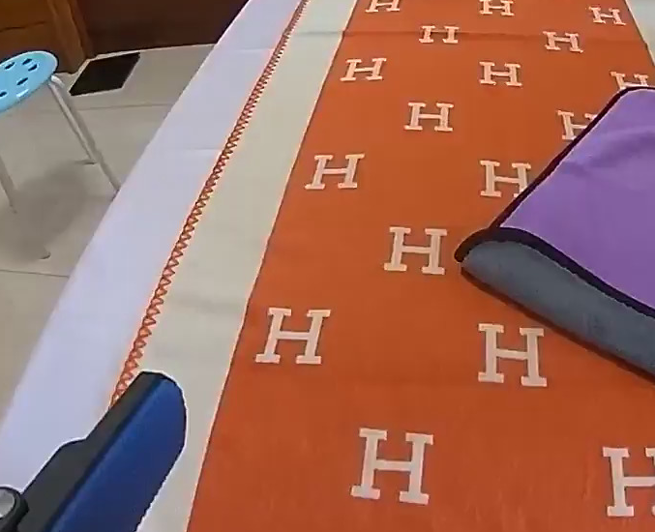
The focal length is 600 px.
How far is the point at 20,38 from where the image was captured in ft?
7.596

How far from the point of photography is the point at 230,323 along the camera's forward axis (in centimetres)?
43.4

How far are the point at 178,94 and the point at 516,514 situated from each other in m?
2.082

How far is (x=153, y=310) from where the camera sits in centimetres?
45.3

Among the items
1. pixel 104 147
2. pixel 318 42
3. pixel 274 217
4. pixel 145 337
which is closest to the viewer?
pixel 145 337

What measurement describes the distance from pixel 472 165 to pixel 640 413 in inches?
10.45

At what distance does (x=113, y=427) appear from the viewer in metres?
0.096

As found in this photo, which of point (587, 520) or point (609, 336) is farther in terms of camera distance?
point (609, 336)

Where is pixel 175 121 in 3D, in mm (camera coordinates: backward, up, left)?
(-623, 153, 169)

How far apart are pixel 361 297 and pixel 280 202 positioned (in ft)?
0.418

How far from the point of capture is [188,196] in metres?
0.536

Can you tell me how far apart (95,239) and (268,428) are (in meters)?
0.257

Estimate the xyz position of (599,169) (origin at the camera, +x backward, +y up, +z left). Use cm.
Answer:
(-47.7, 8.2, -23.6)

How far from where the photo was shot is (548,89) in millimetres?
573

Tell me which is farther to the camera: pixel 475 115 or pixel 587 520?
pixel 475 115

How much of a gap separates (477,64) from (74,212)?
1544 mm

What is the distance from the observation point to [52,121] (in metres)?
2.200

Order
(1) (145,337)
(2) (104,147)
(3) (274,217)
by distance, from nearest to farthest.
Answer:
(1) (145,337), (3) (274,217), (2) (104,147)

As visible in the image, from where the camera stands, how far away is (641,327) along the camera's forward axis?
0.359 m

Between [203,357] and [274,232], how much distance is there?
0.411ft

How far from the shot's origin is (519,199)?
470 millimetres

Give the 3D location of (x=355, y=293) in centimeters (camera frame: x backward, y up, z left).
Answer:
(-43.7, -2.0, -2.0)

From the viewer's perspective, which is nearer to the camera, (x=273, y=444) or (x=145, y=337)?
(x=273, y=444)
